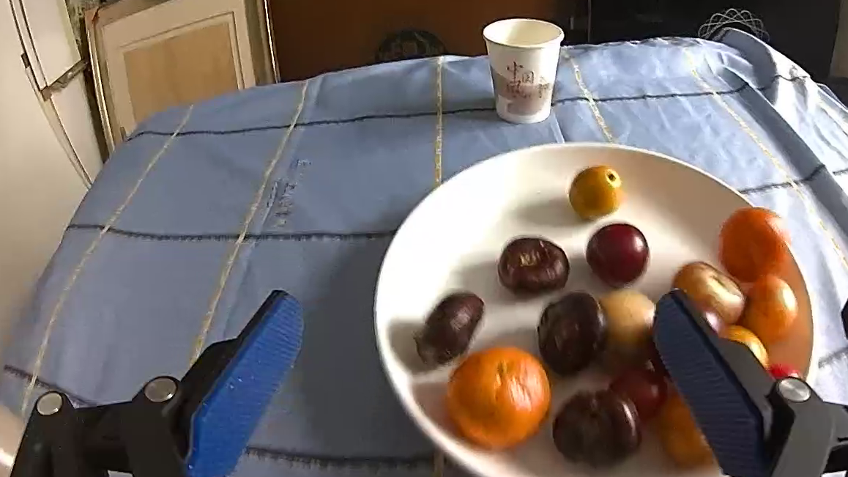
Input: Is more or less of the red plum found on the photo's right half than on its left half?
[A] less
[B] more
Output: B
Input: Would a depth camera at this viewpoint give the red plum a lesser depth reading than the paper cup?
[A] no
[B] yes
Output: B
